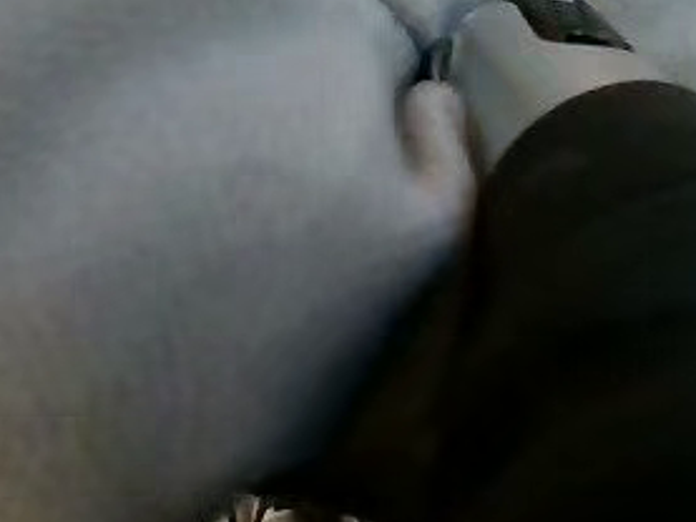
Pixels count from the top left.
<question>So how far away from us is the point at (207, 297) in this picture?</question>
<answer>~0.064 meters</answer>
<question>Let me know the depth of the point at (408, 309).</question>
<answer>~0.070 meters</answer>
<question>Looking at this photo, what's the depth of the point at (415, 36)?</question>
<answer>~0.082 meters</answer>
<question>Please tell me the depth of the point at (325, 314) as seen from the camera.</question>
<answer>~0.067 meters</answer>
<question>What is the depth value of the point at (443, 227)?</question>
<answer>~0.069 meters</answer>
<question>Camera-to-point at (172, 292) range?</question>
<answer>~0.063 meters</answer>
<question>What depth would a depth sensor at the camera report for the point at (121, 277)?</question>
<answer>~0.061 meters</answer>
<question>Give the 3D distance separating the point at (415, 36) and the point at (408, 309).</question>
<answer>~0.032 meters</answer>
